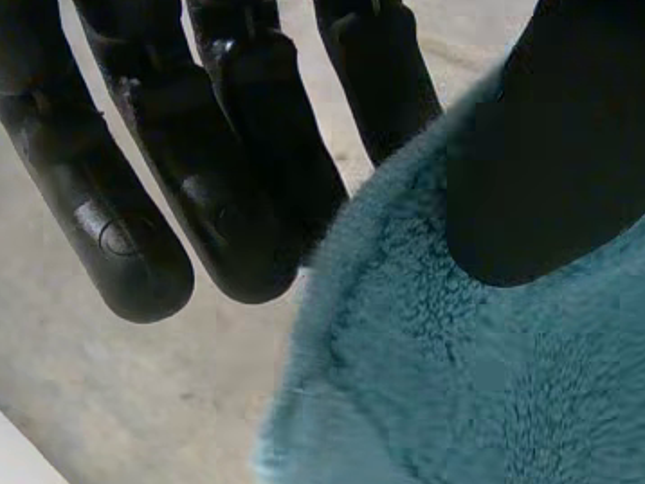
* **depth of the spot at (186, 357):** 196.8 cm
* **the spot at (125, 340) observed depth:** 207.2 cm
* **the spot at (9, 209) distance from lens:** 231.4 cm
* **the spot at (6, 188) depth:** 232.7 cm
